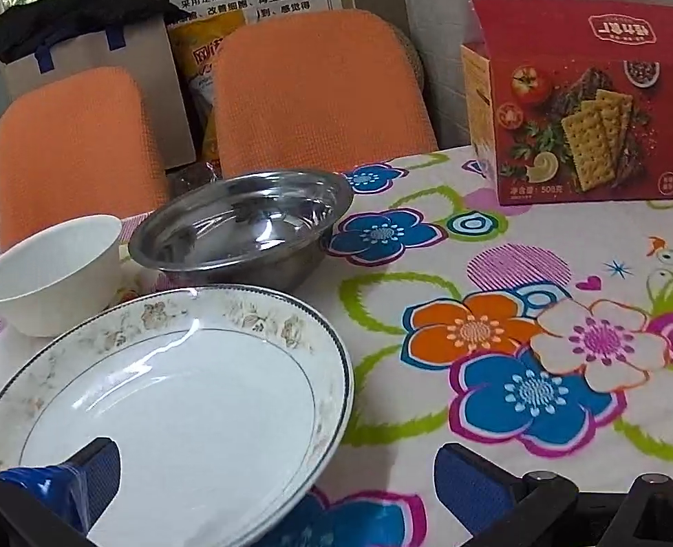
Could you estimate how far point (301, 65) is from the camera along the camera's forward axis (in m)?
0.851

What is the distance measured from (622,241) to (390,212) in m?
0.173

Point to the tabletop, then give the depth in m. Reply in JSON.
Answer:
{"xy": [592, 469], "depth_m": 0.169}

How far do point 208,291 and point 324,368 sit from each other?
3.45 inches

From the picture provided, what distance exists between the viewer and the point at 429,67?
1.193 meters

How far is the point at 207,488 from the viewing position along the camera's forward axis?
0.187m

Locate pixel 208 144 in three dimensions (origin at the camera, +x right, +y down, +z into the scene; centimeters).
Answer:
(-30.0, -31.1, 117.6)

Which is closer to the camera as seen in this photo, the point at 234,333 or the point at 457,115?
the point at 234,333

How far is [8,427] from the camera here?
0.662 ft

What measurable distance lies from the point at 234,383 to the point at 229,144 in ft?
2.252

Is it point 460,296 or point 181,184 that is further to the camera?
point 181,184

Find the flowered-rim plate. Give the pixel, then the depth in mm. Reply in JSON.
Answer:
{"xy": [173, 415], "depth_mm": 229}

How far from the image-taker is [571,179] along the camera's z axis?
354 mm

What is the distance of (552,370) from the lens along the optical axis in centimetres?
22.0

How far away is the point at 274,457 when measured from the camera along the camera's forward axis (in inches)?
7.74

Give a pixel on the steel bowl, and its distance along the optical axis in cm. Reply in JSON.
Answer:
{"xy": [242, 229], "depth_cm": 35.0}

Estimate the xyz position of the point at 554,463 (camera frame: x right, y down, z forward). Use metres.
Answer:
(0.086, 0.071, 0.176)

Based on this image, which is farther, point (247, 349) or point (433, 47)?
point (433, 47)

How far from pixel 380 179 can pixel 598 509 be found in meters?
0.393

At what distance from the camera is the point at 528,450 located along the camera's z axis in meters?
0.184
